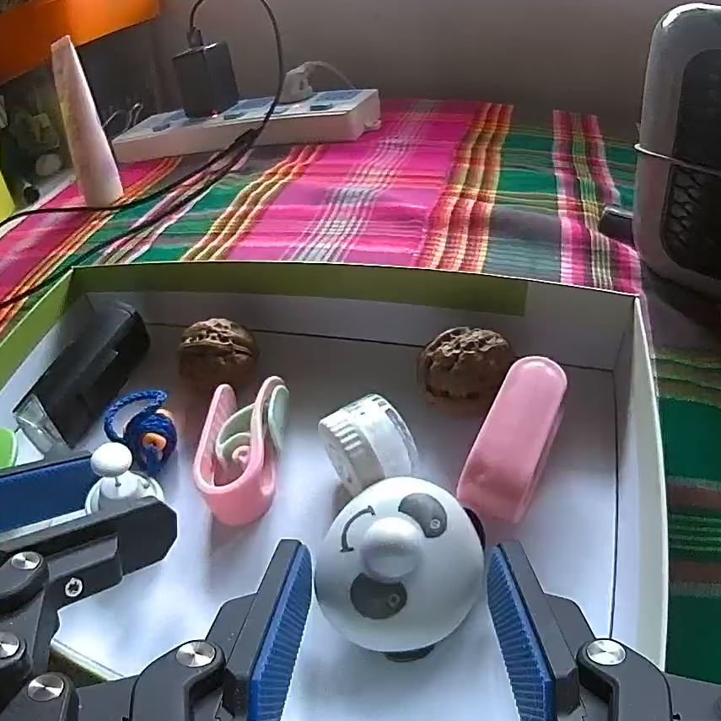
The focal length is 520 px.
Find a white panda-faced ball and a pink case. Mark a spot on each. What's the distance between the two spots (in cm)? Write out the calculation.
White panda-faced ball: at (400, 556), depth ≈ 11.2 cm
Pink case: at (508, 457), depth ≈ 13.3 cm
Difference in the image plane ≈ 3.5 cm
Depth difference = 13.3 − 11.2 = 2.1 cm
Total distance = √(difference in the image plane² + depth difference²) = √(3.5² + 2.1²) = 4.1 cm
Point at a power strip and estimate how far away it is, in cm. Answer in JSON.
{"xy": [335, 115], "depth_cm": 34.0}
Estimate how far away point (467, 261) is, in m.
0.232
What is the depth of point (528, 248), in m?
0.236
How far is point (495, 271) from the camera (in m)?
0.226
